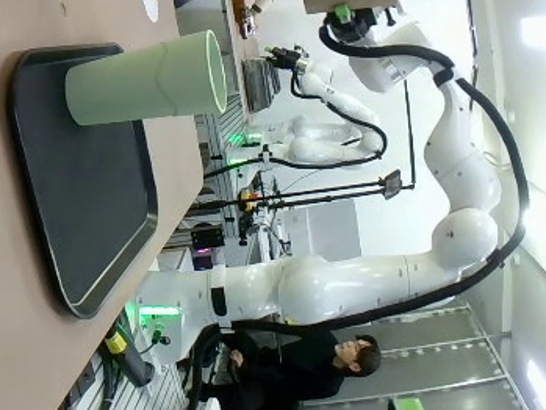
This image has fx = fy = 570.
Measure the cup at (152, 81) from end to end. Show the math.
Physical span ≈ 16.9 cm
Opposite edges: (66, 96), (223, 70)
Span in the image = √((223 − 66)² + (96 − 70)²) = 159 px
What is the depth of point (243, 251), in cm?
270.6
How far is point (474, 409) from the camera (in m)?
3.66
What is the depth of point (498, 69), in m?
3.72
